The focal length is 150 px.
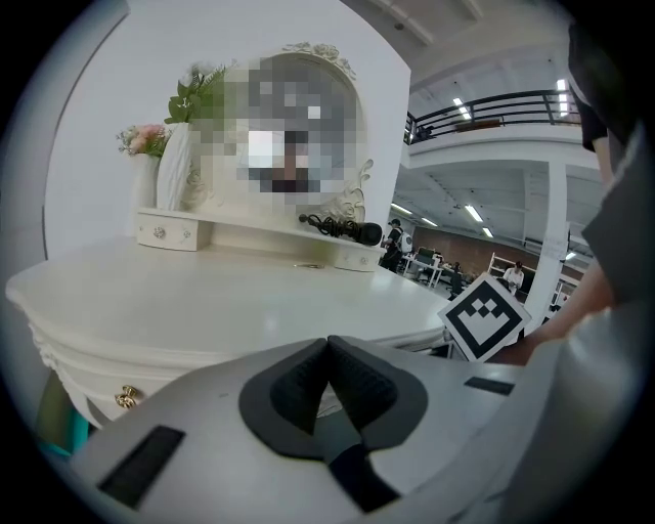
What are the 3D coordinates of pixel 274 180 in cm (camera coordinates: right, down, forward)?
(-15.9, -24.2, 43.7)

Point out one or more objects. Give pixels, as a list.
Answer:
- small gold knob (126,398)

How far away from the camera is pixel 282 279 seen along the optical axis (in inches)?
11.69

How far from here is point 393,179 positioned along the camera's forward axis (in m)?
0.643

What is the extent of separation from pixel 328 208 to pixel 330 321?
1.356ft

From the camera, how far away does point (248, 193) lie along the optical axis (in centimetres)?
40.6

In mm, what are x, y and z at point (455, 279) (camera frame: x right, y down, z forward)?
(2435, 408, 2362)

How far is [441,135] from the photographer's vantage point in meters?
1.800

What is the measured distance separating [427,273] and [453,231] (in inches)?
74.24

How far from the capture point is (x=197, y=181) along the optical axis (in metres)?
0.332

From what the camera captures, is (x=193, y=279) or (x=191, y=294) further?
(x=193, y=279)

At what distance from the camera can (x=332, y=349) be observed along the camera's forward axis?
0.313 ft

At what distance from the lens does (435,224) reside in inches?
179.26

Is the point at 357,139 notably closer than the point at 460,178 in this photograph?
Yes

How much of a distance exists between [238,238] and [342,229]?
318 mm

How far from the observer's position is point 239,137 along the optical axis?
0.356 m

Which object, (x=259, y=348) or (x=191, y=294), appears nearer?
(x=259, y=348)

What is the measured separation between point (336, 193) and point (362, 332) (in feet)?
1.484
